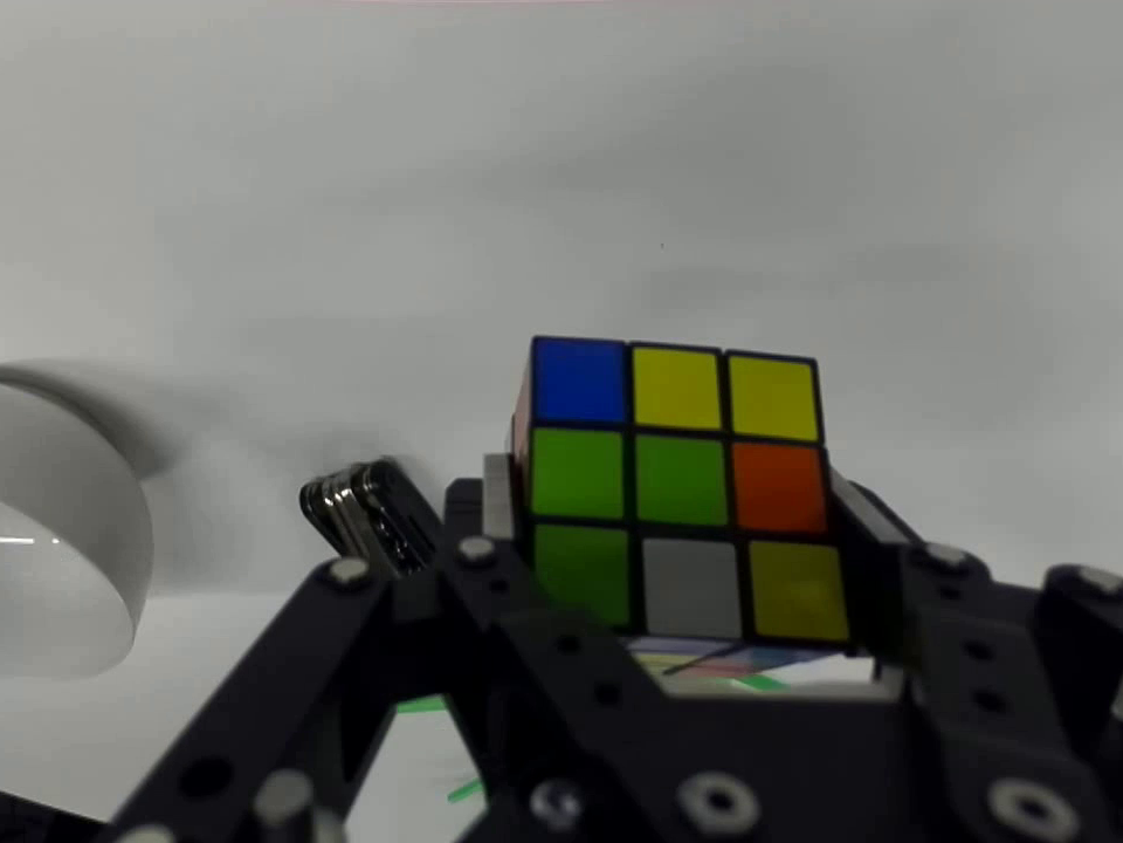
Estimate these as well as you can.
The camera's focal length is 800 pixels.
The cube @ column 796, row 569 appears at a camera distance of 6 inches.
Measured point to point, the green block @ column 681, row 464 and the cube @ column 796, row 569 are 1 inch apart.
